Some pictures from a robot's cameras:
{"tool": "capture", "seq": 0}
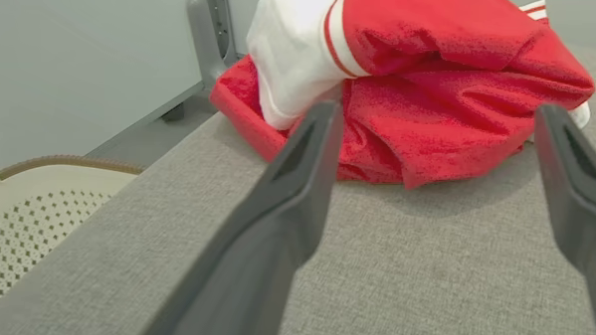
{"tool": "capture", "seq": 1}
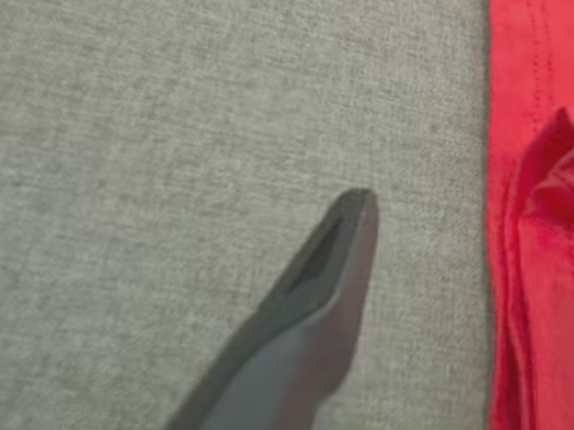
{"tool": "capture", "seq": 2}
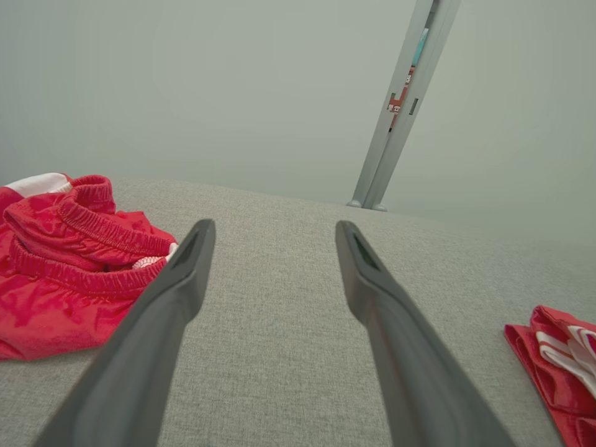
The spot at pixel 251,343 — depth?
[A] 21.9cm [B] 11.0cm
A
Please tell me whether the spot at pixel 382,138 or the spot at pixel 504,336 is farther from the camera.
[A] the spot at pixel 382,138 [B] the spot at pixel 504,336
A
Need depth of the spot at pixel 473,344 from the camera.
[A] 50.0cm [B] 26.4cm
B
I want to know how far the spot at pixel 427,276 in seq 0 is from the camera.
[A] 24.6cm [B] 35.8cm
A
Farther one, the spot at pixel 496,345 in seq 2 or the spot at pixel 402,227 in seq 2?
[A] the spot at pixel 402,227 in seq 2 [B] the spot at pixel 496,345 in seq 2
A
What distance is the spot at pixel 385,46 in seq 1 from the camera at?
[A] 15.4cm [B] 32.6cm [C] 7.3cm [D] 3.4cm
A
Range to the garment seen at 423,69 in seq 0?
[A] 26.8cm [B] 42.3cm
A
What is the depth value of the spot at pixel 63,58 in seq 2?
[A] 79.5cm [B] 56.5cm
B
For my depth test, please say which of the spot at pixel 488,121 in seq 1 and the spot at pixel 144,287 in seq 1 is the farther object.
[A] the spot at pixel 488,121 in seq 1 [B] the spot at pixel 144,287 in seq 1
A
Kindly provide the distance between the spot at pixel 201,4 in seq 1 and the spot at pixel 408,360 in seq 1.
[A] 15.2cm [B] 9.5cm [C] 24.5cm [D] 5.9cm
B
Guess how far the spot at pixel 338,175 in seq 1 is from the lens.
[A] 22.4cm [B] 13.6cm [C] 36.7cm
B
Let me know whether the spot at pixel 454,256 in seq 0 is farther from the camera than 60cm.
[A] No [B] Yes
A
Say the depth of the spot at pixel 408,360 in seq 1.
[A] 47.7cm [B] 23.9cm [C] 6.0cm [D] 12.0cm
D
